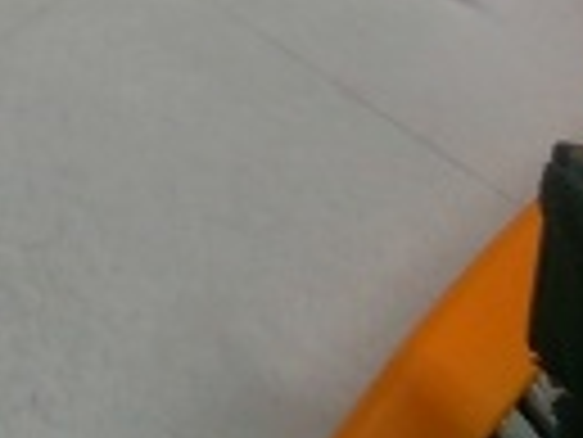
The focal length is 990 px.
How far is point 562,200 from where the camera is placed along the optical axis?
0.094 meters

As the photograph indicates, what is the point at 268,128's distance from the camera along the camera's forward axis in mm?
169

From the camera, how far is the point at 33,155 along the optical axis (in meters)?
0.160

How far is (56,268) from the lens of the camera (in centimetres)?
15.0

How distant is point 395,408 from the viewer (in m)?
0.127

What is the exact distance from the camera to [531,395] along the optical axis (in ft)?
0.432

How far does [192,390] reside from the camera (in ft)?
0.467

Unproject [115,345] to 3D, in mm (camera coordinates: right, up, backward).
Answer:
(-26, -19, -145)

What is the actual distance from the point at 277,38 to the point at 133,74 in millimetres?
28

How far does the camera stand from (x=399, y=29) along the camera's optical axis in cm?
18.5

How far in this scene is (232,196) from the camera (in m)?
0.161

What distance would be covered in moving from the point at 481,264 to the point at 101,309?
5.5cm

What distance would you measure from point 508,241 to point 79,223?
6.5cm

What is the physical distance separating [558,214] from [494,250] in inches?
1.91

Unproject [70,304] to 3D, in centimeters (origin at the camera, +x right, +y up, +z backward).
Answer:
(-3.4, -1.3, -14.7)

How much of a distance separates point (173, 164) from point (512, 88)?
0.063m

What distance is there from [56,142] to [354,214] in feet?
0.167

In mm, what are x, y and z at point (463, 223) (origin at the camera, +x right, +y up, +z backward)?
(27, 0, -164)
